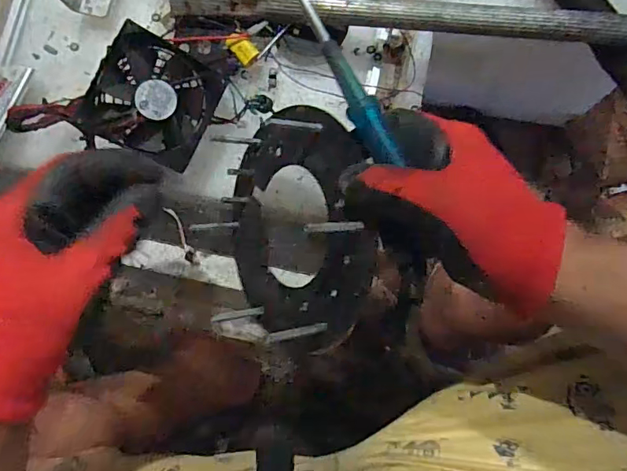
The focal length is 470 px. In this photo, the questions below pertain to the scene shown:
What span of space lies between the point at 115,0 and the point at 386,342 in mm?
555

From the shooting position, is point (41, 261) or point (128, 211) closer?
point (41, 261)

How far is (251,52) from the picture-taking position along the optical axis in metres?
0.401

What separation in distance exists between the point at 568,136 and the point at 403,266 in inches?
12.13

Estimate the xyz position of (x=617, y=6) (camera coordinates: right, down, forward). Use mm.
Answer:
(273, -206, 394)

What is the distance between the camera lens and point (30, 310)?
24.4cm

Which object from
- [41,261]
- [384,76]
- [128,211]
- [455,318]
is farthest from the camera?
[455,318]

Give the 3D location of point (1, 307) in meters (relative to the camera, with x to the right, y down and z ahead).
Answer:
(-0.151, 0.033, 0.239)

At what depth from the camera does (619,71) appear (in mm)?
399

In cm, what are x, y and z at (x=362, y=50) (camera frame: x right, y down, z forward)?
(4.6, -17.4, 42.3)

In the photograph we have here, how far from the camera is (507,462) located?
1.137 feet

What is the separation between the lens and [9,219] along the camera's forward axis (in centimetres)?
24.5

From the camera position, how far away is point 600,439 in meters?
0.325

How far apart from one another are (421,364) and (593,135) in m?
0.419

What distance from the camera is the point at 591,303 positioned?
0.240 m

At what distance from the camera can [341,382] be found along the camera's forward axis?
2.379 feet

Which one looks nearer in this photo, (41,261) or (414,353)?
(41,261)

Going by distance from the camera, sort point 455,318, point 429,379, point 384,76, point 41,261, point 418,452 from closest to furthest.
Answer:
point 41,261, point 418,452, point 384,76, point 455,318, point 429,379

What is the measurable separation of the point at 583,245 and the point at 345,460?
0.787 ft

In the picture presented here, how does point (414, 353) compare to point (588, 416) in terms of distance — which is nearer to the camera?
point (588, 416)

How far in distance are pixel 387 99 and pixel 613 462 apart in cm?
31.4

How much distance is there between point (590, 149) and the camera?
680 millimetres

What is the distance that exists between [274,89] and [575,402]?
34.3 centimetres
